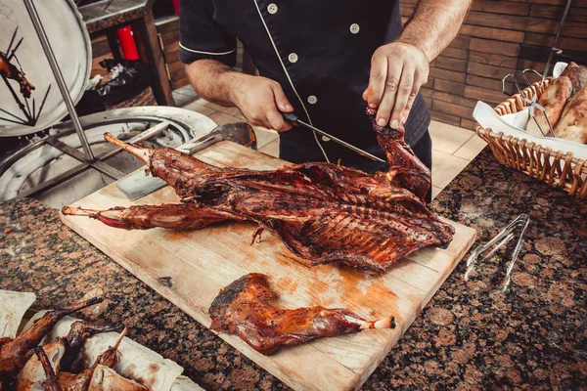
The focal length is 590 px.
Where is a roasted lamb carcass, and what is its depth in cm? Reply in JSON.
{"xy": [299, 203], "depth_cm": 114.6}
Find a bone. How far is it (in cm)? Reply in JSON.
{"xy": [374, 323], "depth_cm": 92.4}
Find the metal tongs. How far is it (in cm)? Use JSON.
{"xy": [500, 243], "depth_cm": 107.1}
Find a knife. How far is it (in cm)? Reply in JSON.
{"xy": [333, 138], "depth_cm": 119.6}
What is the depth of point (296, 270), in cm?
108.8
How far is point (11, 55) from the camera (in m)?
1.47
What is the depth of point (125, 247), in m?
1.18
